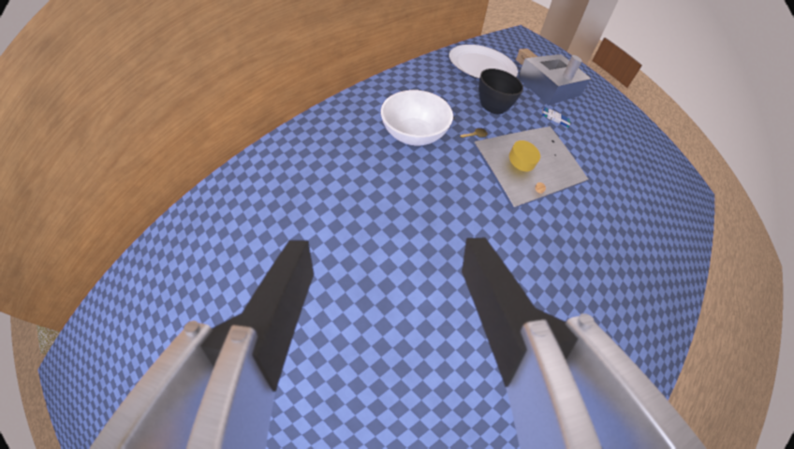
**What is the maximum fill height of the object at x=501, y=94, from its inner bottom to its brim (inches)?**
2.3

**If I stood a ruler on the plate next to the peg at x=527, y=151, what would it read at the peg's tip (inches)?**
0.8

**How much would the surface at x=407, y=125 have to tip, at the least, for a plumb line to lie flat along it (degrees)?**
88

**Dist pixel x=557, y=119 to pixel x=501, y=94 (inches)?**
6.3

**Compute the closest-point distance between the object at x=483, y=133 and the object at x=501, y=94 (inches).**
2.0

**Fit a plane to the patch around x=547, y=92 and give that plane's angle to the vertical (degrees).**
0

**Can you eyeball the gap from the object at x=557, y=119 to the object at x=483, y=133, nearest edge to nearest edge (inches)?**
6.2

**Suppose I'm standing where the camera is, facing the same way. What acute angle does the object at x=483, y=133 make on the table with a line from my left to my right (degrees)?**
18

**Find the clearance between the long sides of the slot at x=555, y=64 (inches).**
1.3

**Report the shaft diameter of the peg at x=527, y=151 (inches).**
2.0

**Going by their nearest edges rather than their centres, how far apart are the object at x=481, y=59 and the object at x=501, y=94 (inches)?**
1.1

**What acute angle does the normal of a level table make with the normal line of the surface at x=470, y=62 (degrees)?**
0

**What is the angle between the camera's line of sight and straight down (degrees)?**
25

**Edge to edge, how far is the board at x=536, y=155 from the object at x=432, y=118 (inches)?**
2.1

